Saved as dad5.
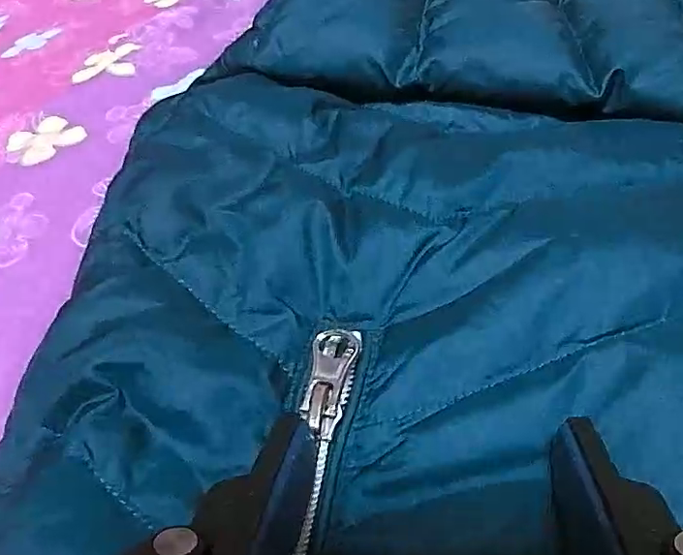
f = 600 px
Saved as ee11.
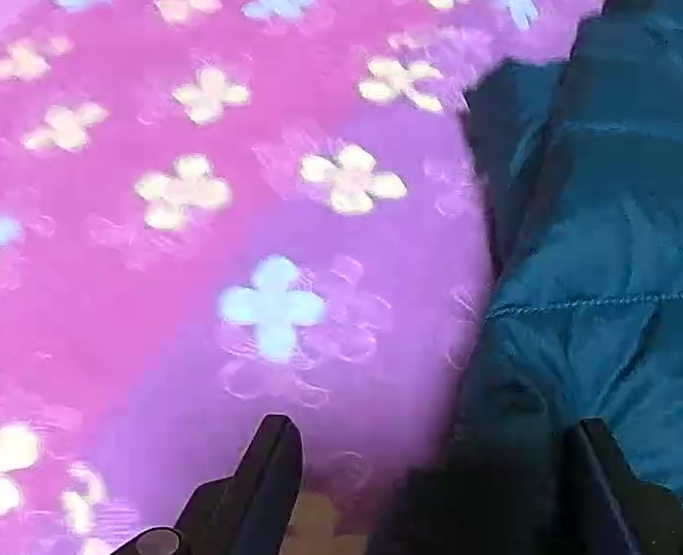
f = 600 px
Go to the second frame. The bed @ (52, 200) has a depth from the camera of 238 millimetres.
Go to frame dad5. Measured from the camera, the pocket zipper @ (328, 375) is 128 millimetres away.
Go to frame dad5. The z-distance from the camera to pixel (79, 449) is 115 millimetres.
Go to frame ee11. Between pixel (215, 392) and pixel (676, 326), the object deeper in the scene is pixel (215, 392).
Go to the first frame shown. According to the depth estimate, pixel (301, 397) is 127 millimetres from the camera.
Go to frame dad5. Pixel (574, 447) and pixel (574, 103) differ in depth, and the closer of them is pixel (574, 447).
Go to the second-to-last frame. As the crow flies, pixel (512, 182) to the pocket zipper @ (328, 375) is 75 millimetres.
